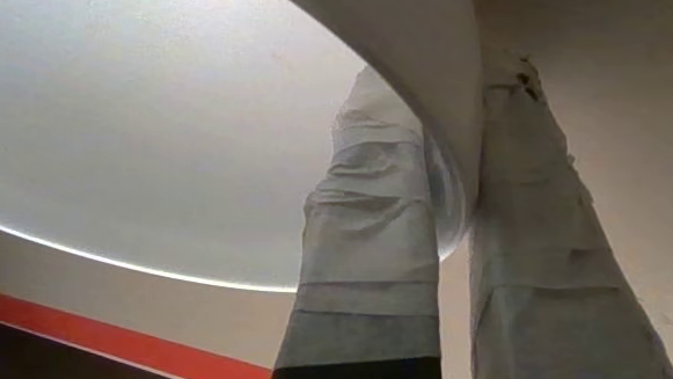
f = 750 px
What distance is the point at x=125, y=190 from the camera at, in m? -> 0.197 metres
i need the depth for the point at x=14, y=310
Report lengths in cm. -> 27.4 centimetres
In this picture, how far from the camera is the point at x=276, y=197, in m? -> 0.184 metres
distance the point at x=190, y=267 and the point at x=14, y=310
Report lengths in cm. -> 11.7 centimetres
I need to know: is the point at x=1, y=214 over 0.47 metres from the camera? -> no
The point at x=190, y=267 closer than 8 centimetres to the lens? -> no
